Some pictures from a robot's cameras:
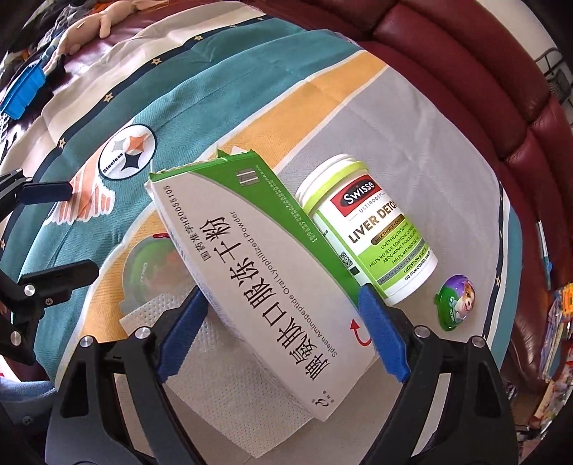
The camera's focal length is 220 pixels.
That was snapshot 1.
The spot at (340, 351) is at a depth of 3.8 inches.
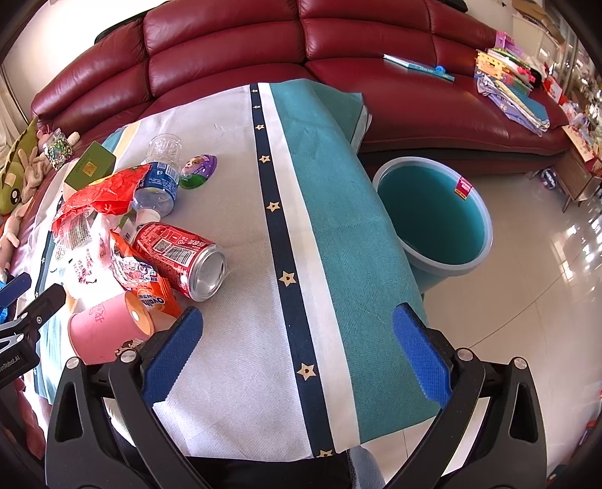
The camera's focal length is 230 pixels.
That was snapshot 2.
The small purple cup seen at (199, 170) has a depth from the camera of 11.5 inches.
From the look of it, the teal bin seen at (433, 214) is 17.7 inches from the camera.
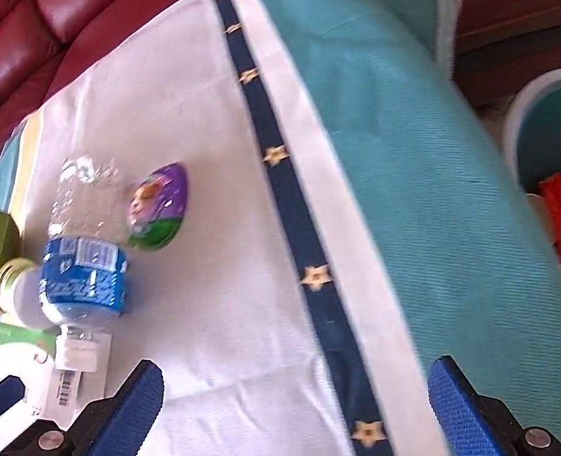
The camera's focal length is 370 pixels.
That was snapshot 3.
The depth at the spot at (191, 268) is 9.5 inches.
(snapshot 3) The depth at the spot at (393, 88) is 8.9 inches.
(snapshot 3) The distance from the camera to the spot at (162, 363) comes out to 8.8 inches.
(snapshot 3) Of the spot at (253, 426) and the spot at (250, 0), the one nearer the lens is the spot at (253, 426).
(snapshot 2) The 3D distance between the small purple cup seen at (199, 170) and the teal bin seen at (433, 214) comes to 18.4 inches.
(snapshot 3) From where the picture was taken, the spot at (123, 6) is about 26.3 inches away.
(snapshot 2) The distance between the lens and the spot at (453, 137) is 21.7 inches.
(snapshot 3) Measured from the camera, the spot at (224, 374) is 8.0 inches away.
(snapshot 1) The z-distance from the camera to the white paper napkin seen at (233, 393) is 4.4 inches.
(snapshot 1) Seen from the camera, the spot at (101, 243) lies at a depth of 4.7 inches.
